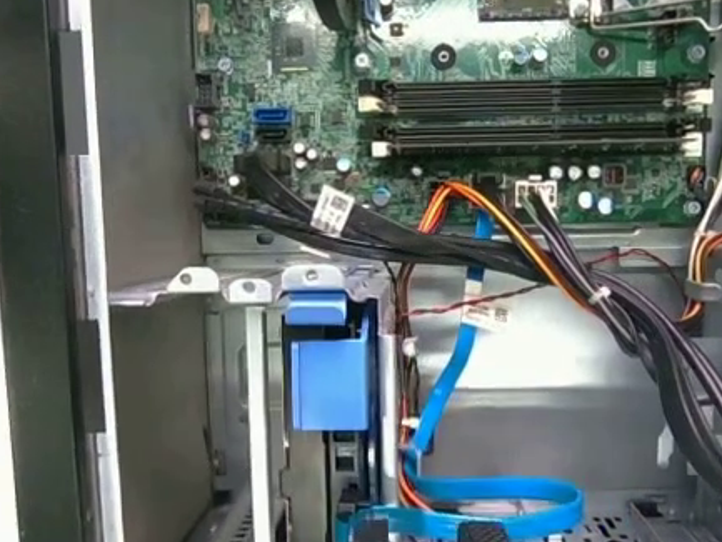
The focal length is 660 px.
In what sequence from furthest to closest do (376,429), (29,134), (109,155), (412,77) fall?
(412,77) → (109,155) → (376,429) → (29,134)

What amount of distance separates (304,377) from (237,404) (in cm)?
17.3

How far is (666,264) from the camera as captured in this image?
31.9cm

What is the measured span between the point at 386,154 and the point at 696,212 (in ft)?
0.494

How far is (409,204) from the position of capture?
32.2 cm

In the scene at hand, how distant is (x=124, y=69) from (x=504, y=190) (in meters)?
0.167

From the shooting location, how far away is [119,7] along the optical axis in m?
0.233

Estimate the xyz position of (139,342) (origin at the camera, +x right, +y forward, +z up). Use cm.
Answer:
(-8.5, 25.6, -2.8)

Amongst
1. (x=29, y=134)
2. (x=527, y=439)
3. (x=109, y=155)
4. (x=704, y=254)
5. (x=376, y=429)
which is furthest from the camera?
(x=527, y=439)

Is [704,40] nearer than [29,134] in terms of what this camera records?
No

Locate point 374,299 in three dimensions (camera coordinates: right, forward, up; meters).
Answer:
(0.004, 0.199, -0.009)

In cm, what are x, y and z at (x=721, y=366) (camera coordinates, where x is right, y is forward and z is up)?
(14.7, 26.3, -3.9)

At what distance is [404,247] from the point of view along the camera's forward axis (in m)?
0.262

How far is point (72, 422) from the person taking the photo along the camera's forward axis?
18.0cm

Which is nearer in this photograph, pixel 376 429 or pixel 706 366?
pixel 376 429

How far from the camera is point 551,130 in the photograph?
308 mm

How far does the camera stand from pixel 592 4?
1.010 feet

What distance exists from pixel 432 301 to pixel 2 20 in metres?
0.222

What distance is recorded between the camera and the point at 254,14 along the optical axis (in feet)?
1.064

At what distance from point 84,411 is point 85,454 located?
0.041ft

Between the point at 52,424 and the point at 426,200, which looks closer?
the point at 52,424

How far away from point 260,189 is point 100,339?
4.31 inches

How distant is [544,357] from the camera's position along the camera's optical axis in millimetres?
341
